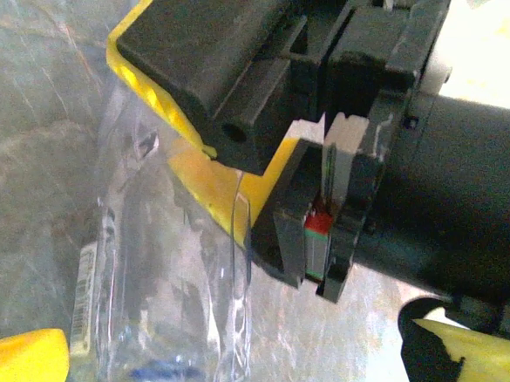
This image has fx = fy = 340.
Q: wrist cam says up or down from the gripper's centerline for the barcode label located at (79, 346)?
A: down
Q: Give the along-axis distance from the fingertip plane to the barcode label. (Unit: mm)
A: approx. 14 millimeters
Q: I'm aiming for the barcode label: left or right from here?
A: left
